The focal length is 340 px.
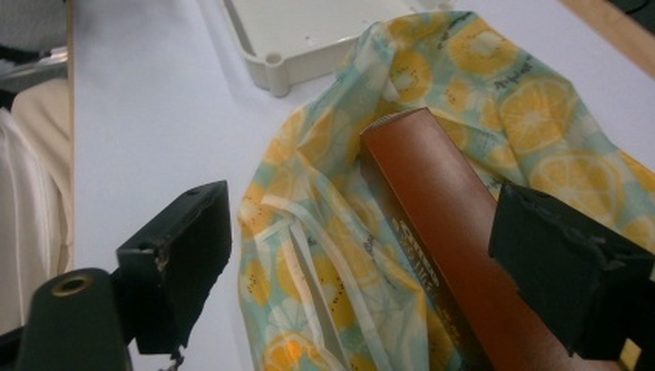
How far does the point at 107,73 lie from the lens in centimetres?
31.7

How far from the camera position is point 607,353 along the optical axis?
66mm

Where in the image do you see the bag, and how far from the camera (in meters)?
(524, 108), 0.221 meters

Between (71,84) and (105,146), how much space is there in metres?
0.090

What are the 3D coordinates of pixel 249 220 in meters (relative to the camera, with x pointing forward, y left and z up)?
(0.233, 0.054, -0.024)

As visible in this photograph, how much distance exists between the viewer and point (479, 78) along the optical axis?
0.244 meters

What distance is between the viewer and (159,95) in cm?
30.3

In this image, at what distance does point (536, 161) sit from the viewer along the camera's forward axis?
204 mm

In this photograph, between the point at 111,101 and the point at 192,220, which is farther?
the point at 111,101

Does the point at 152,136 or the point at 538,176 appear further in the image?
the point at 152,136

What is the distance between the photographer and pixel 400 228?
0.675 feet

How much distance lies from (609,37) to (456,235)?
35.5cm

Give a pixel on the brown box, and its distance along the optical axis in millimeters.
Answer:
[431,201], 189 millimeters

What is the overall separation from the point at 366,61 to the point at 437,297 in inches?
5.55

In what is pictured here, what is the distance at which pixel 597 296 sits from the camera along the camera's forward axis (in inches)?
2.42

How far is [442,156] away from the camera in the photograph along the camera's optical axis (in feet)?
0.661

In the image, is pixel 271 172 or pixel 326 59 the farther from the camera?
pixel 326 59

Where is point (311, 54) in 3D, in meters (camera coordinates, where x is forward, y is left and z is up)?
(0.276, 0.013, 0.107)

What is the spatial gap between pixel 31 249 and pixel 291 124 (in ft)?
0.774
